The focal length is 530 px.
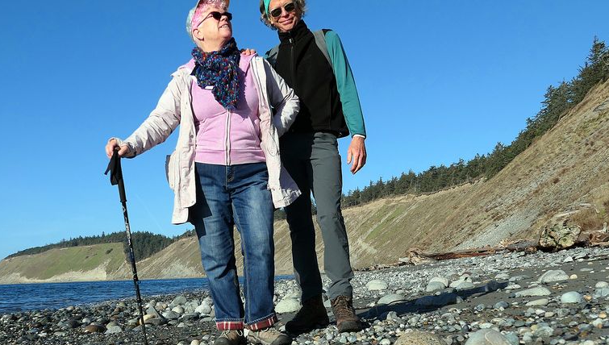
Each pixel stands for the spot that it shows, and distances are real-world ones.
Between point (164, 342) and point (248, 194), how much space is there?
95.9 inches

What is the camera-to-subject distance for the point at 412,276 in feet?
44.7

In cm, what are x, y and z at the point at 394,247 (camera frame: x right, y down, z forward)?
(1118, 937, 6754)

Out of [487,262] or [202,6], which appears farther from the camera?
[487,262]

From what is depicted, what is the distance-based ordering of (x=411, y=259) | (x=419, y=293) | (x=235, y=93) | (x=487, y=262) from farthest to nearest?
(x=411, y=259)
(x=487, y=262)
(x=419, y=293)
(x=235, y=93)

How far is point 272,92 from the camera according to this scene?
5061 millimetres

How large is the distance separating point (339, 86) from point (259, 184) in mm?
1315

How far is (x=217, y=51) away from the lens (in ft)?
15.9

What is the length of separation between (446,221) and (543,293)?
44.4 metres

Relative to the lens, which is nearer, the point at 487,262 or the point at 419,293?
the point at 419,293

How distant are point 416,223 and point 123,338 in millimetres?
66439

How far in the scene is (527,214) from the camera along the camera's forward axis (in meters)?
32.9

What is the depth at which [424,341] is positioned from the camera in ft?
12.5

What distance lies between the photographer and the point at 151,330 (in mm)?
7743

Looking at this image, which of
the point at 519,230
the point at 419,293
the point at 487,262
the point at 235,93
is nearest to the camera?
the point at 235,93

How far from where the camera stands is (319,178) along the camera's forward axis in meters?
5.26

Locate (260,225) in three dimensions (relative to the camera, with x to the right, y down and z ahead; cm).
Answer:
(-41, 49, 488)

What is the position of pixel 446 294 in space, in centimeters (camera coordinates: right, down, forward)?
(191, 166, 736)

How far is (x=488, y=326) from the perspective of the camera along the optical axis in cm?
461

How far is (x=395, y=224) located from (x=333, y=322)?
76.0 metres

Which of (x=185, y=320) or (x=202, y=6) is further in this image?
(x=185, y=320)

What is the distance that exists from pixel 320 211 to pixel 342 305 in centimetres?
93

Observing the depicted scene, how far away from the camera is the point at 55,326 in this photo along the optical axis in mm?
9809
